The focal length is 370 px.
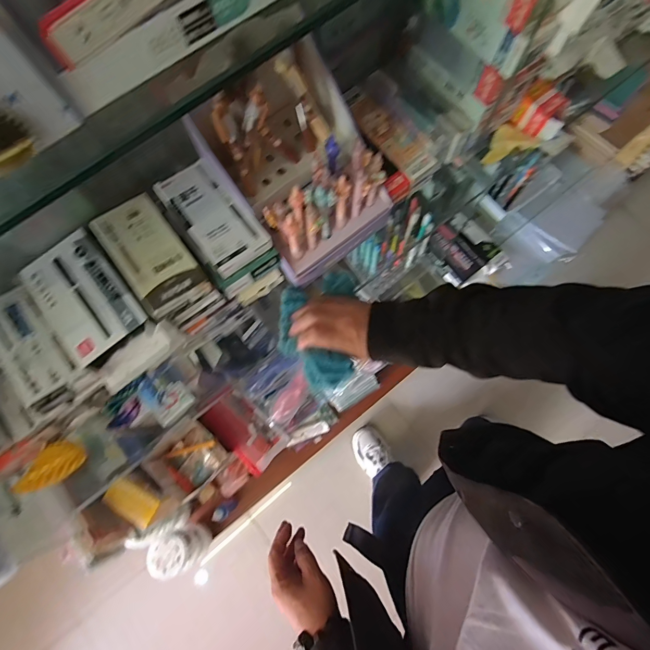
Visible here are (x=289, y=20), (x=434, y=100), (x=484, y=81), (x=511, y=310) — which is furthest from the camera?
(x=434, y=100)

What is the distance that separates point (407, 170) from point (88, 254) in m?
0.425

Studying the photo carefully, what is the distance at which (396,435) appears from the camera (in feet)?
4.106

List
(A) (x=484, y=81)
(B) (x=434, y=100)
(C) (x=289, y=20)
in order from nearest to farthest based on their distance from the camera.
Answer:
1. (C) (x=289, y=20)
2. (A) (x=484, y=81)
3. (B) (x=434, y=100)

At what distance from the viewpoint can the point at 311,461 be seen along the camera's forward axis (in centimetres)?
134.5

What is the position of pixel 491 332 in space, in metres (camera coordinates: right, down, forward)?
(0.162, 0.007, 0.358)

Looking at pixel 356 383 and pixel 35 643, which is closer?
pixel 356 383

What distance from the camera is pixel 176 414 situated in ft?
2.053

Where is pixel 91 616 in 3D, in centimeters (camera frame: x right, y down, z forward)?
(-75.1, 94.0, 118.2)

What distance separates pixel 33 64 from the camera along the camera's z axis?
153 millimetres

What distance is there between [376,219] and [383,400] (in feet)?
2.858

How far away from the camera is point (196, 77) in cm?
38.1

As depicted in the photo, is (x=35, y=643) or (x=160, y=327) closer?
(x=160, y=327)

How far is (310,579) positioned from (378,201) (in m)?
0.482

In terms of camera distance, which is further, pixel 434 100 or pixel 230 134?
pixel 434 100

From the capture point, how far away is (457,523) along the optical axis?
34.5cm

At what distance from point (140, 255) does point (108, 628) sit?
1.425m

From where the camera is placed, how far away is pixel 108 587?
4.137 feet

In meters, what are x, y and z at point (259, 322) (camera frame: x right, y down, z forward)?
(-0.117, -0.005, 0.653)

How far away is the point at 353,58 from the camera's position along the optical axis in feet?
1.694

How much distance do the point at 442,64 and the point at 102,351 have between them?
0.566m

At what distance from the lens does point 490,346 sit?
0.362m

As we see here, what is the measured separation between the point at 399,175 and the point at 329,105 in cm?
13.2
